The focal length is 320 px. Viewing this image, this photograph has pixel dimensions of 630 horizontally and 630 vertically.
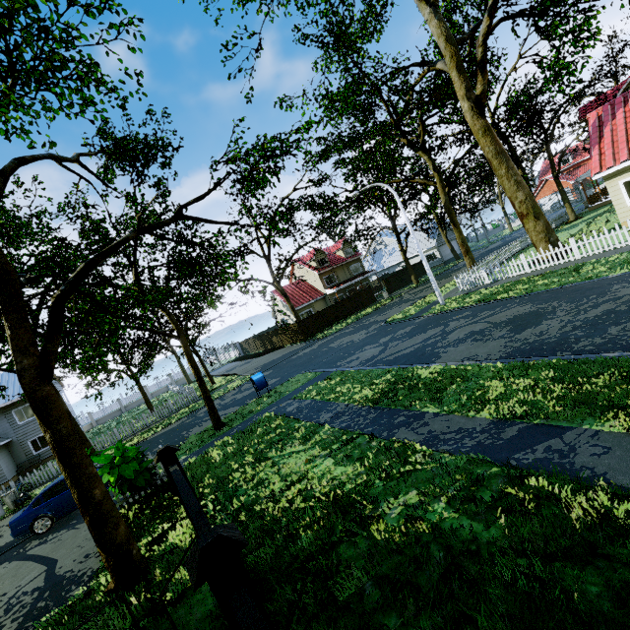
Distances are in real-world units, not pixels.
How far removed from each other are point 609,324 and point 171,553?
11.5 meters

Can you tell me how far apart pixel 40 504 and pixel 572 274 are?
2330 cm

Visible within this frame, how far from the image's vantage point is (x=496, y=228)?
2422 inches

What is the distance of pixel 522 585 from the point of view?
328 centimetres

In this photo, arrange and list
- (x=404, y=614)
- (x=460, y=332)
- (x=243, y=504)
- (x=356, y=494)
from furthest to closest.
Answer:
(x=460, y=332)
(x=243, y=504)
(x=356, y=494)
(x=404, y=614)

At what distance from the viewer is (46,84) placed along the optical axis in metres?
5.11

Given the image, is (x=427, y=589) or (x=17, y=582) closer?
(x=427, y=589)

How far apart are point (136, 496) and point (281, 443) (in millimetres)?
5800

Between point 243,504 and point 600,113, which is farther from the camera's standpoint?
point 600,113

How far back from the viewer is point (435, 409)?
768 cm

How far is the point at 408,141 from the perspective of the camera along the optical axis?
27578 millimetres

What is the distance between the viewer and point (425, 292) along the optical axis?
2844cm

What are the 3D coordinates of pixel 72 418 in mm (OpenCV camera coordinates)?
(-15286, 6542, 19844)

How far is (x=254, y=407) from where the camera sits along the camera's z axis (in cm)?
1581

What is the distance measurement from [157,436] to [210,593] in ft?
56.4

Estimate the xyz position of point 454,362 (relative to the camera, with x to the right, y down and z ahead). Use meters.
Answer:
(4.58, 1.57, 10.37)

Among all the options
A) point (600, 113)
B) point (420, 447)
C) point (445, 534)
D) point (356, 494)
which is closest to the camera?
point (445, 534)

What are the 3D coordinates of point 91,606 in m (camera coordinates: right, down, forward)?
(-4.18, 5.45, 5.88)

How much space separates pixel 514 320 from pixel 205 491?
11723mm

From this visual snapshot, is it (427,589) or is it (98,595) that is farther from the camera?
(98,595)

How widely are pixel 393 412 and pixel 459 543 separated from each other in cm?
447

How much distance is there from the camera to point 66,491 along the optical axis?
12.2 m

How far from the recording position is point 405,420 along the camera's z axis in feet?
25.7
